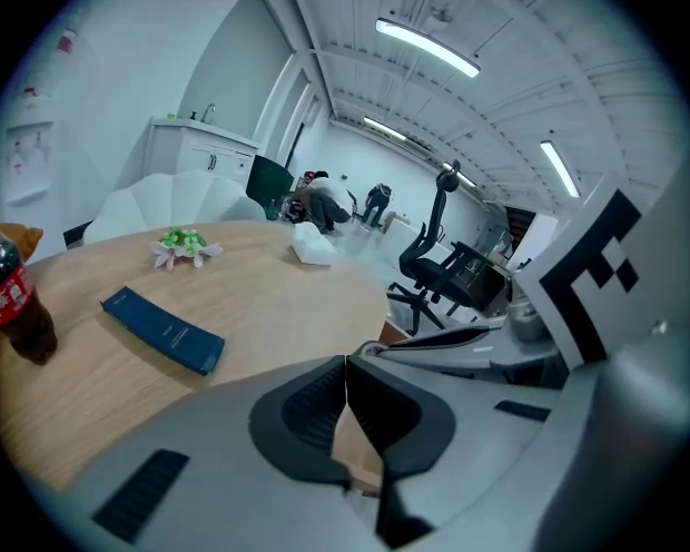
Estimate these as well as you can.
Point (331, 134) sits 404cm from the camera.
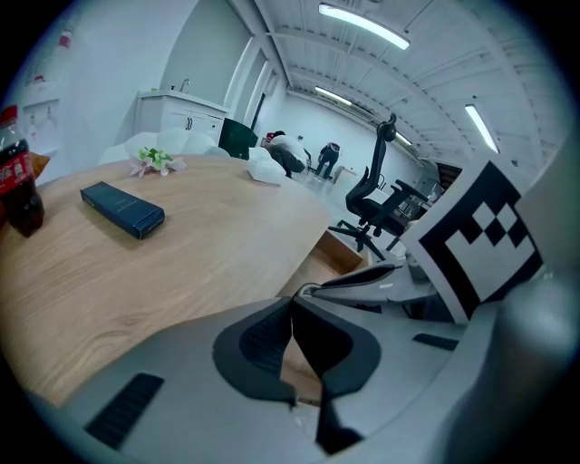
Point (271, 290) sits 13cm from the camera.
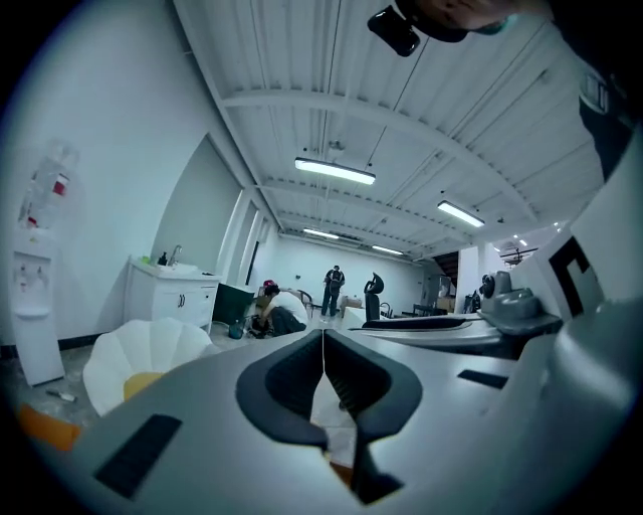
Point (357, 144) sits 175cm from the camera.
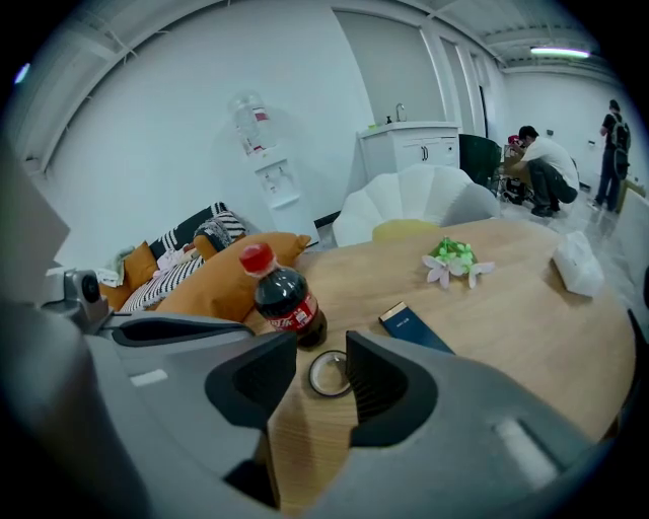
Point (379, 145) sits 104cm from the camera.
